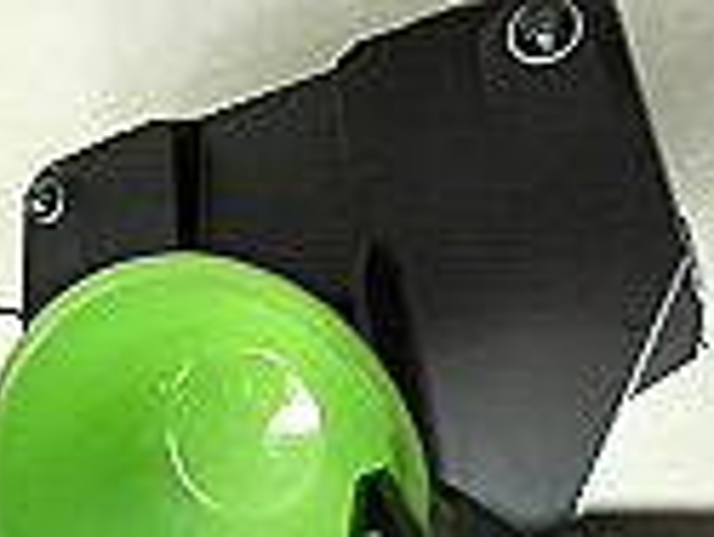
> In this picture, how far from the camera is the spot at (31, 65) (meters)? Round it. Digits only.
0.97
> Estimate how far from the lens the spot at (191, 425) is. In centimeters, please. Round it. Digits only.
17
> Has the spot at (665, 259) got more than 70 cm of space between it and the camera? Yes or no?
No
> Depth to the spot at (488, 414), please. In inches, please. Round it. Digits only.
15
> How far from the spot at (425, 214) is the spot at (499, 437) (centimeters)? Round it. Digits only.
18
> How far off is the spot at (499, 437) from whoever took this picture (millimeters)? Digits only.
374
